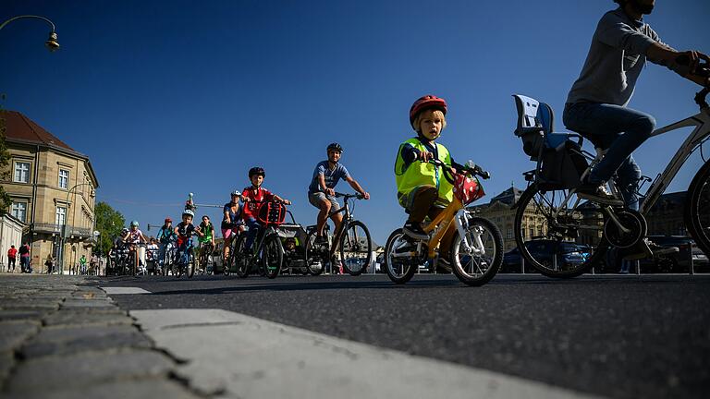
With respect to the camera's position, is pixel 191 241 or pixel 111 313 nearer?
pixel 111 313

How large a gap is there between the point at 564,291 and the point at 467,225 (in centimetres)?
135

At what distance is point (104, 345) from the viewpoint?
1.55m

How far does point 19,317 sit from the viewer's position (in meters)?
2.43

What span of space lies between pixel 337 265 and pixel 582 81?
6293 mm

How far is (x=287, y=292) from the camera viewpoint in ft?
13.8

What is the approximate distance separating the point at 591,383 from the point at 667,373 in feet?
0.71

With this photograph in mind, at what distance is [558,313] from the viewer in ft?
7.24

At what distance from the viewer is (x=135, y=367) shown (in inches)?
49.4

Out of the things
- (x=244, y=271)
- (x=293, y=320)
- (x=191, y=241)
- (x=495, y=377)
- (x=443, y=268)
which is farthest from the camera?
(x=191, y=241)

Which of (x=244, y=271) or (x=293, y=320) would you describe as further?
(x=244, y=271)

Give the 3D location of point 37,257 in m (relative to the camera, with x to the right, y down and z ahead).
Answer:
(-35.77, 6.51, 54.03)

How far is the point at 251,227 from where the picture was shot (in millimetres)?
9766

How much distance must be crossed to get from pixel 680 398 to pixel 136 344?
152 cm

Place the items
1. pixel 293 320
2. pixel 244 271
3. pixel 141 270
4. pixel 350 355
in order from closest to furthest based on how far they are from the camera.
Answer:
1. pixel 350 355
2. pixel 293 320
3. pixel 244 271
4. pixel 141 270

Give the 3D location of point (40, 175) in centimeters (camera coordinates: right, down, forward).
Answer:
(-3560, -277, 5425)

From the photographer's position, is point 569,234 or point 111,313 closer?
point 111,313

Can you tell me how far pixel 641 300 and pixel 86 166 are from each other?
72964 millimetres

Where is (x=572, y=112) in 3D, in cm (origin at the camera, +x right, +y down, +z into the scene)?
(213, -85, 469)

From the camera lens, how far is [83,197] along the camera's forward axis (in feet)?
212

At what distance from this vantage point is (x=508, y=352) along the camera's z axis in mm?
1458

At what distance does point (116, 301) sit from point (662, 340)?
3.59 m

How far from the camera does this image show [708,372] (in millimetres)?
1142
